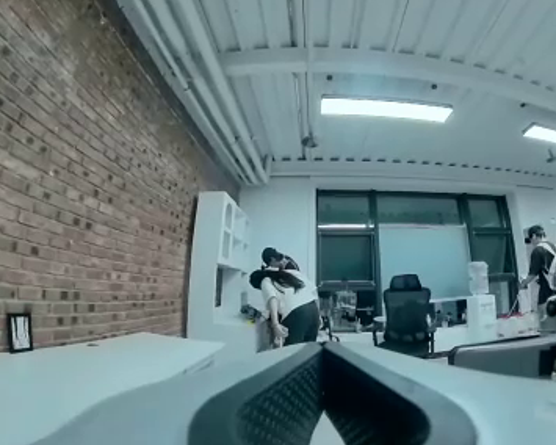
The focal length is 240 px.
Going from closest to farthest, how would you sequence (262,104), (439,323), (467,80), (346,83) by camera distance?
(467,80) < (346,83) < (262,104) < (439,323)

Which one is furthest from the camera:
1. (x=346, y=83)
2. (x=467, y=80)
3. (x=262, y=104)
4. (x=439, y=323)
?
(x=439, y=323)

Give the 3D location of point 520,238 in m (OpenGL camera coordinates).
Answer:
(4.020, -0.254, -2.720)

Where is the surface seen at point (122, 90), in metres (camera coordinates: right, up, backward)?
(-0.974, 0.804, -1.266)

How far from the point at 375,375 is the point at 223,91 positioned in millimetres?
2078

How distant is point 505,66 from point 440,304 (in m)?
3.276

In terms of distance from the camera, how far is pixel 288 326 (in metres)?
1.717

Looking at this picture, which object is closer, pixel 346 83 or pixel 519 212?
pixel 346 83

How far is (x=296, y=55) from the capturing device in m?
1.690

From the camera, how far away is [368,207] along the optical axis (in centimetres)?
351.7

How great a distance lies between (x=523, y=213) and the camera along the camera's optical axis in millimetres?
2742

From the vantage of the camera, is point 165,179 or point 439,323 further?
point 439,323

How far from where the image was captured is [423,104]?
5.304 ft

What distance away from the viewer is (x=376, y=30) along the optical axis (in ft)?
4.825

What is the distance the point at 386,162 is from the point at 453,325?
2.691m

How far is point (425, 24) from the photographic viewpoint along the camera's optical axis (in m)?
1.296

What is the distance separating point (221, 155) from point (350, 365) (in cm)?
300.6

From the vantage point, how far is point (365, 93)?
6.945 ft

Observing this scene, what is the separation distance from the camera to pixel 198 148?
2333 mm

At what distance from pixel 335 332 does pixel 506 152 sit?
3.748 m

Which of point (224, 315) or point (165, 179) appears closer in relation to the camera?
point (165, 179)

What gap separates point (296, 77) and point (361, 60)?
65.7 centimetres

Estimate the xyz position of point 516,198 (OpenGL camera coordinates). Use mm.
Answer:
(4069, 466, -2860)
